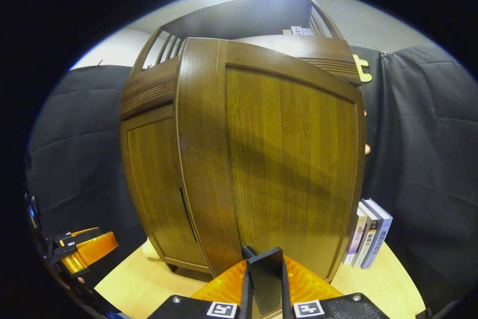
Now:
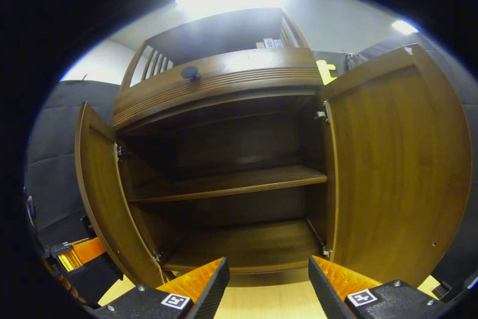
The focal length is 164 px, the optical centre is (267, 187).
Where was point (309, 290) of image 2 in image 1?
hidden
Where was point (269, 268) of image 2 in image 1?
hidden
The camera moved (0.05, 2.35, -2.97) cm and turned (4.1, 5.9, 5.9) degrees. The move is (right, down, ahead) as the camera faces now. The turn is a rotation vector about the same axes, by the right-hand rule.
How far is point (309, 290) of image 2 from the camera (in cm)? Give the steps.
Match in image 1: hidden, so can't triangulate
Estimated depth ≈ 38.5 cm
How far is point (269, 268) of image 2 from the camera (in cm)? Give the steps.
Match in image 1: hidden, so can't triangulate
Estimated depth ≈ 40.8 cm
